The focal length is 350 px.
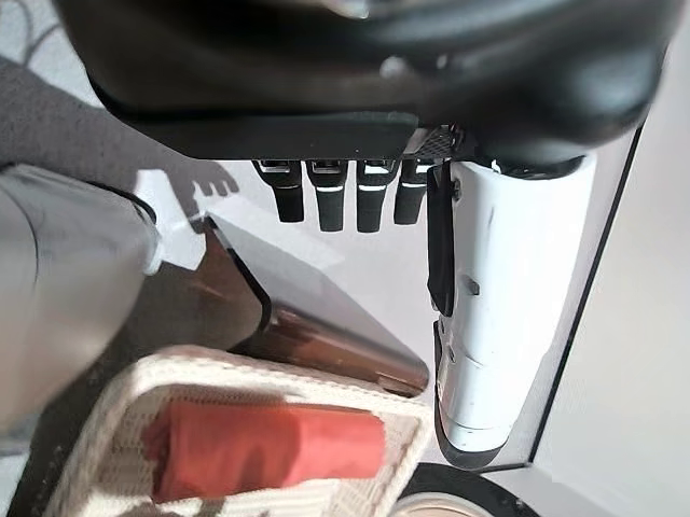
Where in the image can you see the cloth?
[265, 449]

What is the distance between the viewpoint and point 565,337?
1476mm

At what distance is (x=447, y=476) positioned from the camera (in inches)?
22.59

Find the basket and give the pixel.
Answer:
(108,404)

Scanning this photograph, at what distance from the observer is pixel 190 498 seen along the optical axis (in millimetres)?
253

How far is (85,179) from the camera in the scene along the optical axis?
480 mm

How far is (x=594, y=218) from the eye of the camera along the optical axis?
1.483 meters
